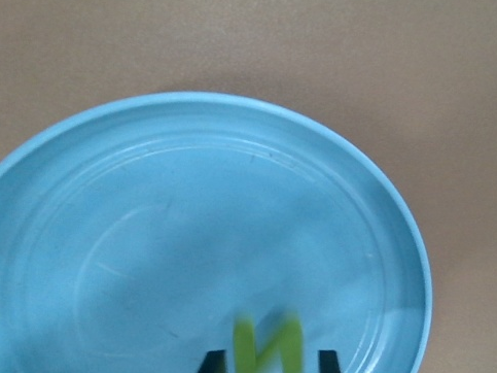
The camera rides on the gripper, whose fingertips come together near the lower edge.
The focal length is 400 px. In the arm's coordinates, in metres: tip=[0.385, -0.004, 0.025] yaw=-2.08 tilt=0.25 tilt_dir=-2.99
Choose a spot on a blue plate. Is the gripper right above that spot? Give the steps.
Blue plate: at (162, 215)
Where the gripper would land: (265, 336)
Error right in the picture ~ -0.040 m
Error up in the picture ~ 0.062 m
Picture right, in the arm's axes = (cos(yaw), sin(yaw)) = (cos(-2.08), sin(-2.08)) = (-0.487, -0.873)
Picture up, in the arm's axes = (-sin(yaw), cos(yaw)) = (0.873, -0.487)
Move = error right * picture right + error up * picture up = -0.040 * (-0.487, -0.873) + 0.062 * (0.873, -0.487) = (0.074, 0.005) m
Goal = tip + move = (0.385, -0.004) + (0.074, 0.005) = (0.459, 0.001) m
Distance to move = sqrt(0.074**2 + 0.005**2) = 0.074 m
Lined up (within 0.02 m)? 0.074 >= 0.02, so no
